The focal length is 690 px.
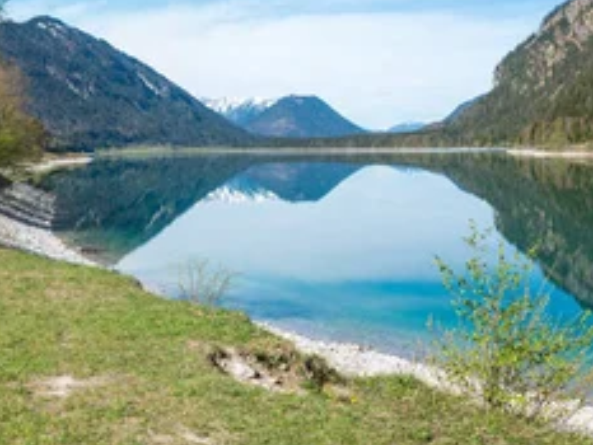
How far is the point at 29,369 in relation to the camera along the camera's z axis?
994 cm

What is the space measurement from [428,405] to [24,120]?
66.1m

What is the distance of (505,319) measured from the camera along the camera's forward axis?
37.3ft

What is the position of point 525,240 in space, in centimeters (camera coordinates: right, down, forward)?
(1462, 103, 4909)

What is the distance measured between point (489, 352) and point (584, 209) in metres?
55.7

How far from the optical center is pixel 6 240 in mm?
30865

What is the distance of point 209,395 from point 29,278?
8184mm

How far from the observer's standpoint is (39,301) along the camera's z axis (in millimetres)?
13998

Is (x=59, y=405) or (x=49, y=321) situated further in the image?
(x=49, y=321)

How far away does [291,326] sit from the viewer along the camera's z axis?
25530mm

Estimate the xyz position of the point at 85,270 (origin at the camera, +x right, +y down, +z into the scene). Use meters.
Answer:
(-5.86, 1.34, 18.45)

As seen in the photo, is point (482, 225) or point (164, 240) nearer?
point (164, 240)

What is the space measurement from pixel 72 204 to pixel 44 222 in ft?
53.5

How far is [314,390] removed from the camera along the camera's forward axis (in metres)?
11.2

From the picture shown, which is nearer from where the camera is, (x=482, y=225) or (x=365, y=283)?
(x=365, y=283)

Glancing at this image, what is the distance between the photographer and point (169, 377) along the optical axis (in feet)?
33.9

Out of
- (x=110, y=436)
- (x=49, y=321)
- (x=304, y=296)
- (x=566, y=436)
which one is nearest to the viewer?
(x=110, y=436)

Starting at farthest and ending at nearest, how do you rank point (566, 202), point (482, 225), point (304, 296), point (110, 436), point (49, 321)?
point (566, 202) > point (482, 225) > point (304, 296) > point (49, 321) > point (110, 436)

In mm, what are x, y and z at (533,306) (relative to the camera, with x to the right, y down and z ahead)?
(3637, 1299, 11925)

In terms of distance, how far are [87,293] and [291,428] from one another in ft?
25.7

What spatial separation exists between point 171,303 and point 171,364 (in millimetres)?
4736

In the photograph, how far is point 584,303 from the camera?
3192 centimetres

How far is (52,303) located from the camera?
13943 mm
